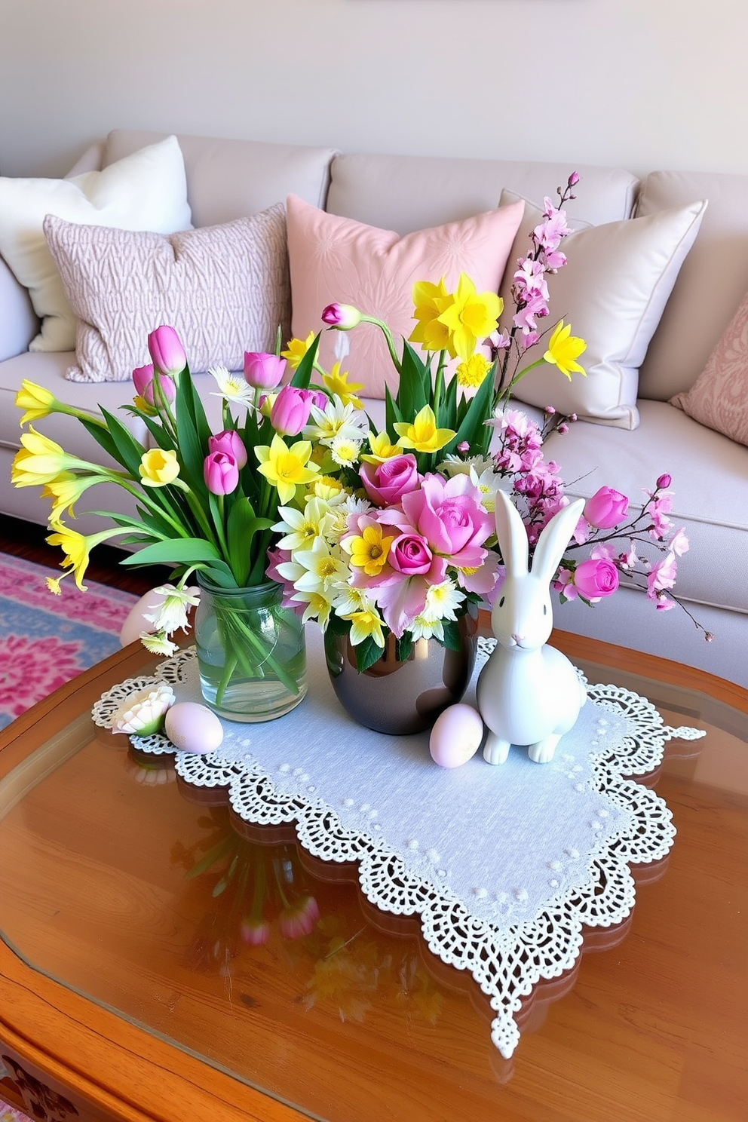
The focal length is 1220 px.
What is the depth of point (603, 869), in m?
1.176
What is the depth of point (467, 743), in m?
1.258
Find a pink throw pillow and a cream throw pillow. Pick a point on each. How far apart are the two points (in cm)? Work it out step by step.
Pink throw pillow: pixel (384, 276), depth ≈ 210.9 cm
Cream throw pillow: pixel (172, 291), depth ≈ 220.2 cm
Gap in the image plane ≈ 38.5 cm
Depth gap = 220.2 − 210.9 = 9.3 cm
Total distance = √(gap in the image plane² + depth gap²) = √(38.5² + 9.3²) = 39.6 cm
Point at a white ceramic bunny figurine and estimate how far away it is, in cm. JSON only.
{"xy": [522, 646], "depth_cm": 118.8}
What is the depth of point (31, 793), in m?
1.295
